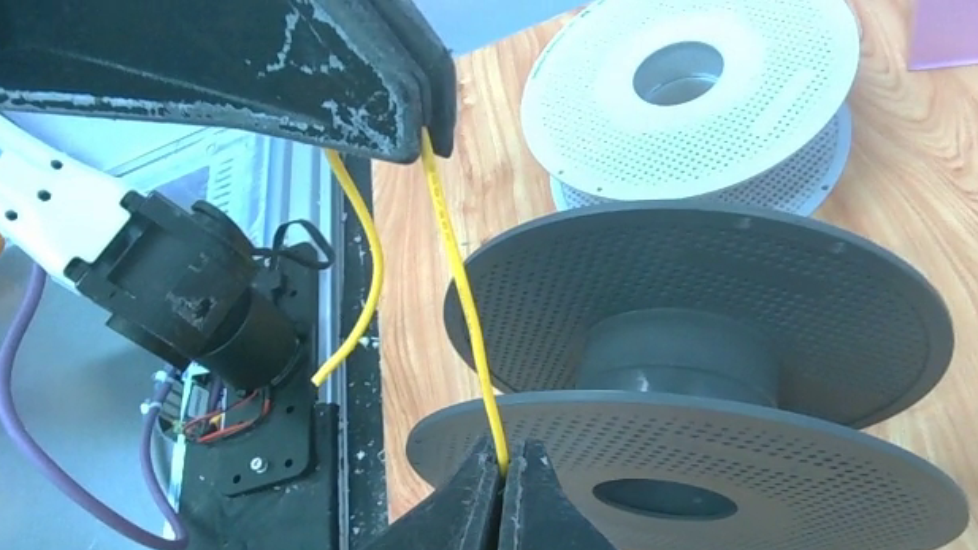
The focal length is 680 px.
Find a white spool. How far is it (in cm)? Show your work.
Location: (690, 76)
Edges: (523, 98), (844, 98)
Span in the image = 844 − 523 = 321 px
Actual span ≈ 19.0 cm
Depth = focal length × actual span / span in the image = 680 × 19.0 / 321 = 40.2 cm
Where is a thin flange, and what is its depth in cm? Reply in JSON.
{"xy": [764, 267], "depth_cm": 21.4}
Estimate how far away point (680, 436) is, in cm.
18.8
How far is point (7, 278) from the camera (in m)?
0.67
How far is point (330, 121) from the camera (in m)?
0.10
